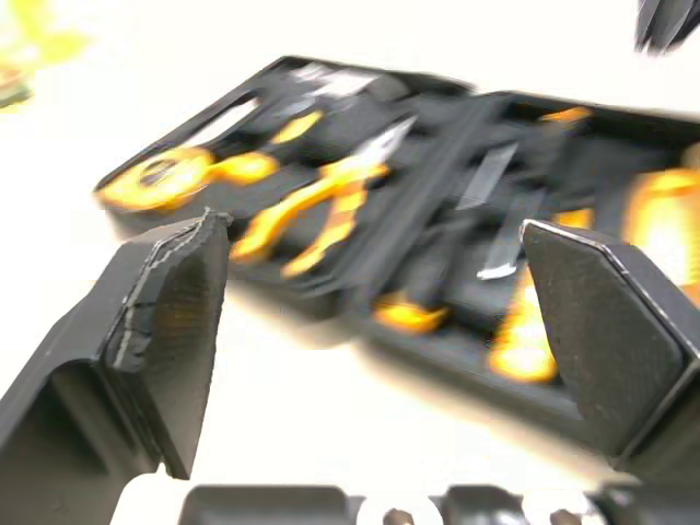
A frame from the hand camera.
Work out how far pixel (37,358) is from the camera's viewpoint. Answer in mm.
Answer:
54
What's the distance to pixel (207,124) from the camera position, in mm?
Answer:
355
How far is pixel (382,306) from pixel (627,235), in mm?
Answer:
141
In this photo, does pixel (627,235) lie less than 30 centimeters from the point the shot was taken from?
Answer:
yes
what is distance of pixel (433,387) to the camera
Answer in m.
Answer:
0.187
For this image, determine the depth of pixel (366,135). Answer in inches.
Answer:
12.6
